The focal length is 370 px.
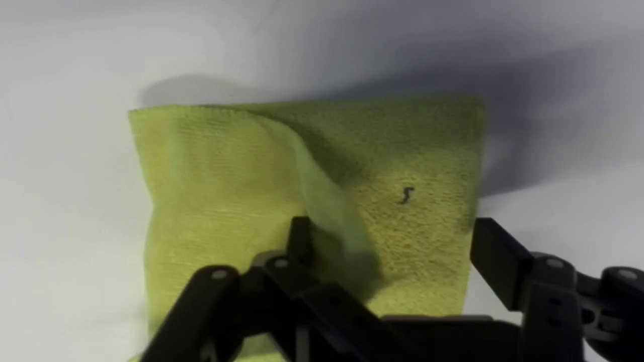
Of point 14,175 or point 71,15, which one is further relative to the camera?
point 14,175

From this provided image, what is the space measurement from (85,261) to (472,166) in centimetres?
20.0

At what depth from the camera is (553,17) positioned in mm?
151

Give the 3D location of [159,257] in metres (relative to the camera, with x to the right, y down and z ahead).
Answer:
(-0.078, 0.035, 0.176)

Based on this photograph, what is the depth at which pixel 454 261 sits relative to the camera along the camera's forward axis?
17.4 cm

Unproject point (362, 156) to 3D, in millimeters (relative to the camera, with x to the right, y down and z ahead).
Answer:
(17, -12, 163)

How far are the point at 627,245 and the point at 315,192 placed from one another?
6.19 inches

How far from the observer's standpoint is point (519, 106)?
0.16 meters

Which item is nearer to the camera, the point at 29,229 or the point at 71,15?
the point at 71,15

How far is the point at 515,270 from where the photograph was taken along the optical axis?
128 millimetres

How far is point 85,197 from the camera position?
0.601ft

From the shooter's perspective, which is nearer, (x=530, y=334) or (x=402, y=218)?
(x=530, y=334)

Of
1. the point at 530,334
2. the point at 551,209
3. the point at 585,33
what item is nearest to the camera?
the point at 530,334

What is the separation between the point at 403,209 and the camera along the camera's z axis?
168mm

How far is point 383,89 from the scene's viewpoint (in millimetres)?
163

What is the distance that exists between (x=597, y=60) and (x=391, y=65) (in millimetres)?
86

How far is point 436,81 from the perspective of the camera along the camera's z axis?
0.529 ft

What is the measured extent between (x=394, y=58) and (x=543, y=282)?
103mm

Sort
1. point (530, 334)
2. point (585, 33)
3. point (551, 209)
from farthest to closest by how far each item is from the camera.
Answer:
point (551, 209), point (585, 33), point (530, 334)

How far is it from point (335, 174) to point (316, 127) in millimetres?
23

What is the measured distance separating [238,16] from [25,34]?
0.307 feet

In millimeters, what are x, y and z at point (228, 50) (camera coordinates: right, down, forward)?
(-42, -58, 160)

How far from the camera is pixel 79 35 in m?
0.16
